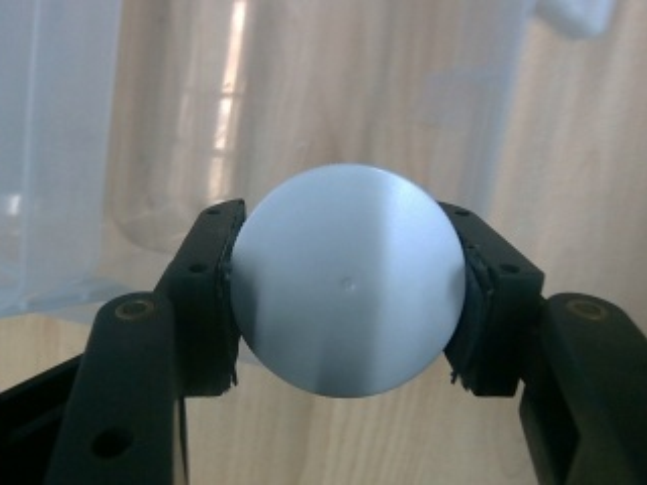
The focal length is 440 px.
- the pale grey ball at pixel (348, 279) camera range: 3.4 inches
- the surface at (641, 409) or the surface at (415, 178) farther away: The surface at (415, 178)
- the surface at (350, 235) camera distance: 3.4 inches
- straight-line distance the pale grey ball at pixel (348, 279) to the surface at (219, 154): 6.9 inches
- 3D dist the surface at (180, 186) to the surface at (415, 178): 5.1 inches
